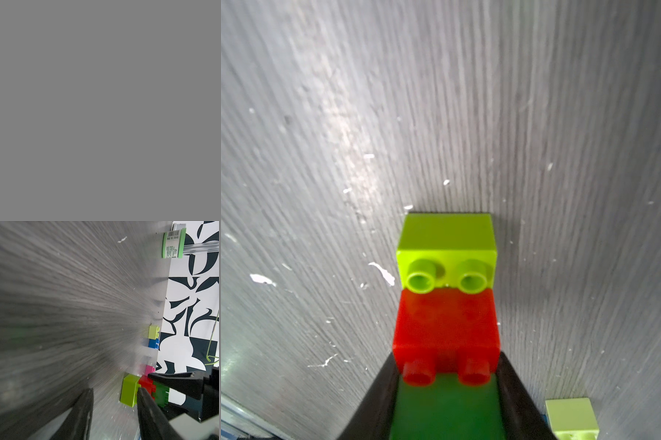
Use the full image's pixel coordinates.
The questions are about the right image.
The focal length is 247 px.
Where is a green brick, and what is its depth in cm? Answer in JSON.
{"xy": [445, 412], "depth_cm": 7.0}
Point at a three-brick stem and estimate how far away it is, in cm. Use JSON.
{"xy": [445, 324], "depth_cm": 7.5}
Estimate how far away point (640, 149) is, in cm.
7.5
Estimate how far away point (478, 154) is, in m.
0.078
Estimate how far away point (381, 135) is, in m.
0.075
